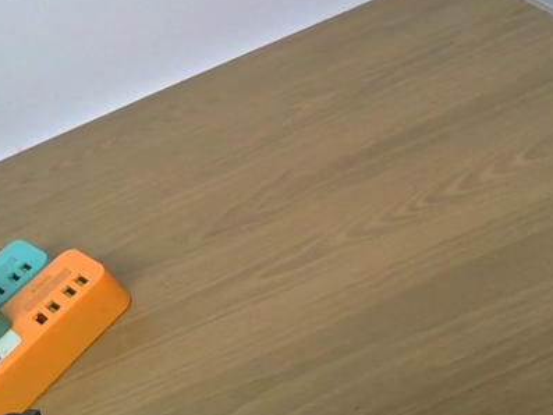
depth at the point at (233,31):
23 in
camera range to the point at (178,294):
13 in
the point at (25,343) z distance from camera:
12 in
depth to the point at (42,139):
23 in
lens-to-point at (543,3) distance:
22 in
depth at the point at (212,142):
18 in
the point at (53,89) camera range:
22 in
